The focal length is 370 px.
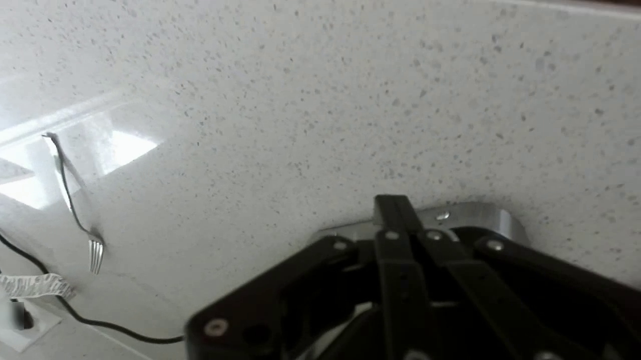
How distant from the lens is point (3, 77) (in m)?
0.419

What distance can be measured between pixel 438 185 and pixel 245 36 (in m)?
0.175

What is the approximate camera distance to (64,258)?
2.023 ft

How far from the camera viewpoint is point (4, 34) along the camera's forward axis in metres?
0.378

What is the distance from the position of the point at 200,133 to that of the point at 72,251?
1.362 ft

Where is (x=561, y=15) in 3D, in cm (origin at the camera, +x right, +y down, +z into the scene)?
(11.9, -8.3, 18.4)

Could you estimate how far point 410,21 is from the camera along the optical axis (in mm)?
214

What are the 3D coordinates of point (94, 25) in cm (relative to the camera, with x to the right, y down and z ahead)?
(-19.8, -13.6, 31.9)

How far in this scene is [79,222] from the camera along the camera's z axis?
1.720ft

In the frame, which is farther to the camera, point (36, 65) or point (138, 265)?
point (138, 265)

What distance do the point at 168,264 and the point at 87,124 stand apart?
0.645 feet

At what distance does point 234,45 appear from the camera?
0.271 meters

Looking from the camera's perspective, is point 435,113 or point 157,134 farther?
point 157,134

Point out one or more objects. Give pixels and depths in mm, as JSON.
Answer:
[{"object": "fork", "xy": [62, 174], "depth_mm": 467}]

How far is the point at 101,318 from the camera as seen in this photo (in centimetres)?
68.9

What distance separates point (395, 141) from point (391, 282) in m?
0.173

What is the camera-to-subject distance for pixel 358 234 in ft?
0.981
